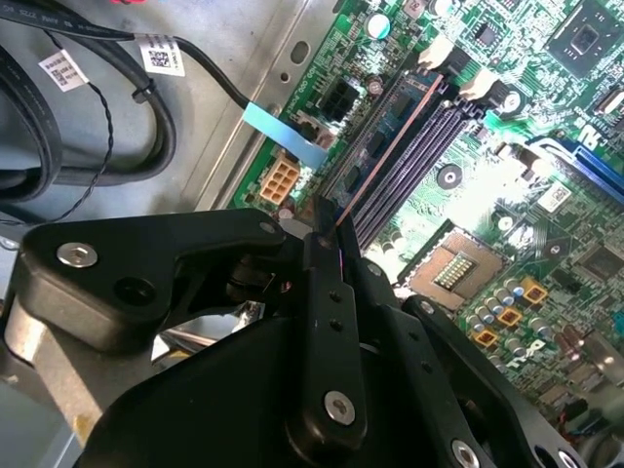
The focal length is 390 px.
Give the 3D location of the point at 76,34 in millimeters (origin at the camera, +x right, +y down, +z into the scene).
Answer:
(-75, -64, 122)

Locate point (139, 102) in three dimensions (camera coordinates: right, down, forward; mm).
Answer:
(-70, -53, 157)

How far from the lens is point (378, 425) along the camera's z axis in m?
0.071

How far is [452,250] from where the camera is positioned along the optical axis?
194 millimetres

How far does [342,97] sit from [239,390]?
0.114m

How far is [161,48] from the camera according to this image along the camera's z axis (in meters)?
0.129

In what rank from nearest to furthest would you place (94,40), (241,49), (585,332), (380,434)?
(380,434), (94,40), (241,49), (585,332)

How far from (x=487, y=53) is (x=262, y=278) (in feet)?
0.414

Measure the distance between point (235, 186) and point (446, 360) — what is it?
0.398 feet

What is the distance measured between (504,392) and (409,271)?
113 mm

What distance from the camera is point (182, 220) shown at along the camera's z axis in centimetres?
9.6

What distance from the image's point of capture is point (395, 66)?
0.151m

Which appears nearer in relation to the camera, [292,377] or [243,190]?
[292,377]

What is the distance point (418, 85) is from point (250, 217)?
8.9cm

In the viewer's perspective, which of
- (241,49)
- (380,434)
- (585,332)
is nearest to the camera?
(380,434)

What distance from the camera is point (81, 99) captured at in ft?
0.540

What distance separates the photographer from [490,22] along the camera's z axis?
0.147 m

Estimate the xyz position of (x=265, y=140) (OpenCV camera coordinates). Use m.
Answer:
(-0.020, -0.040, 0.166)

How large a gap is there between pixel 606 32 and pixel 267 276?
0.532ft

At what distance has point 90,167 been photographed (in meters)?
0.179

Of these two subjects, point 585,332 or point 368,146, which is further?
point 585,332

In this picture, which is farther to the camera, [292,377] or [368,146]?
[368,146]

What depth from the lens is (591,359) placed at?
229mm
